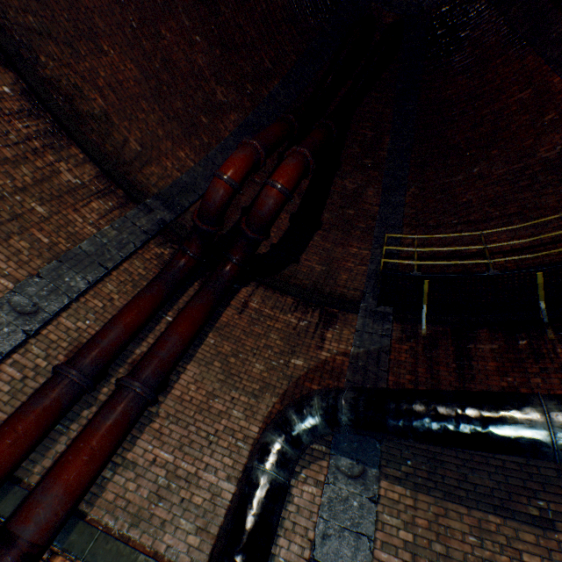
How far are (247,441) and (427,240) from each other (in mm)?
6285

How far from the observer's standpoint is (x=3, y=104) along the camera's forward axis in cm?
501

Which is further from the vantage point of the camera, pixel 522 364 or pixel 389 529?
pixel 522 364

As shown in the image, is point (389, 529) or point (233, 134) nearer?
point (389, 529)

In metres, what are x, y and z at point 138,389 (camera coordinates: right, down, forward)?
(-1.94, 1.47, 3.82)

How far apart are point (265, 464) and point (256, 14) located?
36.5ft

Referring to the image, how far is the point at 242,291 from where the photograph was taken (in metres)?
6.37

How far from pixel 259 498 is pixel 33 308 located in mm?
4223

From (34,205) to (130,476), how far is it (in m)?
4.78

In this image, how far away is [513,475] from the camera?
3545 millimetres

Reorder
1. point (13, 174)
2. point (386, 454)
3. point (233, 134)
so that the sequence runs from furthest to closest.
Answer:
point (233, 134) > point (13, 174) > point (386, 454)

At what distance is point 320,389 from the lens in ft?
13.4

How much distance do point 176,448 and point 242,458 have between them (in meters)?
0.99

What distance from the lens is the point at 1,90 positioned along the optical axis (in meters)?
5.01

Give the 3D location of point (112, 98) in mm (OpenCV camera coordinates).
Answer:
(-3944, -4273, 6590)

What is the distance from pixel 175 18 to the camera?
7.35 meters

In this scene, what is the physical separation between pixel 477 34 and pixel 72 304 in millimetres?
11812

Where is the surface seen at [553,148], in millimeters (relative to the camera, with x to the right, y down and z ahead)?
(6334, -3070, 6527)

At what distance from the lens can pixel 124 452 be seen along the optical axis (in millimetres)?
3947

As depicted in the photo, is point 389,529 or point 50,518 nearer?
point 50,518

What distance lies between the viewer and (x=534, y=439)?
2.57 meters

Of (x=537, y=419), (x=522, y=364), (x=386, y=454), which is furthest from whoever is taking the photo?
(x=522, y=364)

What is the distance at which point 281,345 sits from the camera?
5602 mm
